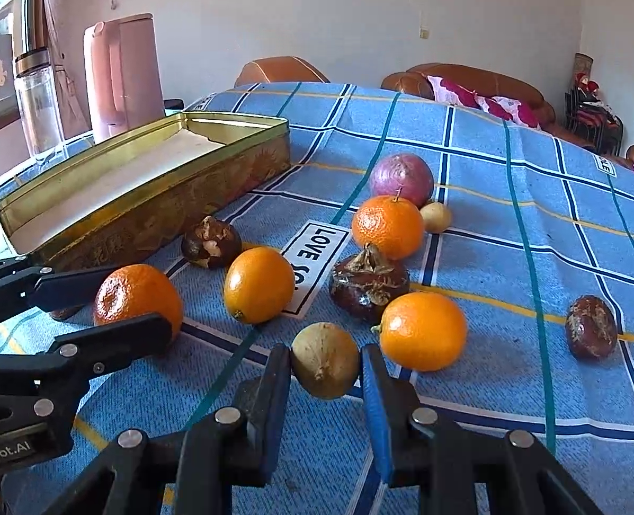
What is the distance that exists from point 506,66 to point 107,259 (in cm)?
371.7

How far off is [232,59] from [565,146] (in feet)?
7.899

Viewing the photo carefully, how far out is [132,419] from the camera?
0.378 ft

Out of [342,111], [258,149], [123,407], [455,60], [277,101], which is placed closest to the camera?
[123,407]

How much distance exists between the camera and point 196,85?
6.914 feet

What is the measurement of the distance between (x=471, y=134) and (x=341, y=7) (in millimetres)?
2454

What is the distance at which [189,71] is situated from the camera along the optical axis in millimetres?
2025

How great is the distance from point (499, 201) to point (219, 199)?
26.3 cm

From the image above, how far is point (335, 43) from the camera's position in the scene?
7.147 ft

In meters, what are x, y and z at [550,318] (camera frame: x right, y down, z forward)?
(0.146, 0.037, 0.163)

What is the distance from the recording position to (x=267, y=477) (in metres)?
0.064

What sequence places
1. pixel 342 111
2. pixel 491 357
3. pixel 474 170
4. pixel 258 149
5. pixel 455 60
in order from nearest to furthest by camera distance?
pixel 491 357, pixel 258 149, pixel 474 170, pixel 342 111, pixel 455 60

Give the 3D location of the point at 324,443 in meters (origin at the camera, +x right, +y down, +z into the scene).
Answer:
(0.003, 0.074, 0.114)

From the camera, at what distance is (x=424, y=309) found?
132mm

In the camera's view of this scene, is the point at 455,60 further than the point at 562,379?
Yes

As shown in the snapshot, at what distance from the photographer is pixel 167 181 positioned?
8.21 inches

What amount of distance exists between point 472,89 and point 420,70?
485 millimetres

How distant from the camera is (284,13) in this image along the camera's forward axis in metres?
1.941

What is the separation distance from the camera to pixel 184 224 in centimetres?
23.7

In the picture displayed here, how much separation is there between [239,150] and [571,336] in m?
0.279

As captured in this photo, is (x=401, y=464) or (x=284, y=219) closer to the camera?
(x=401, y=464)

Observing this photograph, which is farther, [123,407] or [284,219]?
[284,219]

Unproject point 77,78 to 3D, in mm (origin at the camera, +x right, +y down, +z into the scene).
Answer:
(-1749, -1323, 1615)
